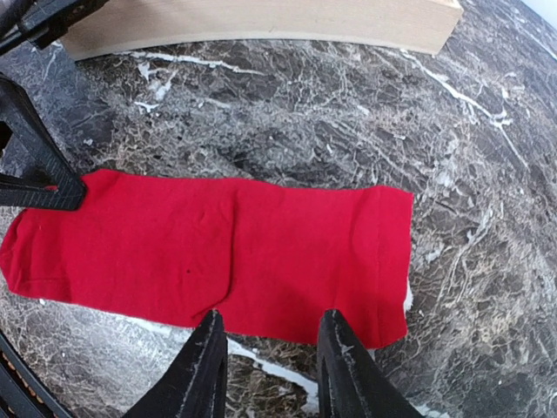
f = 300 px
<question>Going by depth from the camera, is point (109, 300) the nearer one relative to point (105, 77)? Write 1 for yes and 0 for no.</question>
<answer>1</answer>
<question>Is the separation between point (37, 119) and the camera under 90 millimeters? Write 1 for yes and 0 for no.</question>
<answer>0</answer>
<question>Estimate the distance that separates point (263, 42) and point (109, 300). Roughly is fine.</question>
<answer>approx. 199 millimeters</answer>
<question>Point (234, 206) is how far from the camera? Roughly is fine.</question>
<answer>approx. 149 millimeters</answer>
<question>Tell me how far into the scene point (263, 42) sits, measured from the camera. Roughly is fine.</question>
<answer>approx. 197 millimeters</answer>
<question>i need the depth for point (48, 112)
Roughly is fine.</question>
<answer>approx. 175 millimeters</answer>
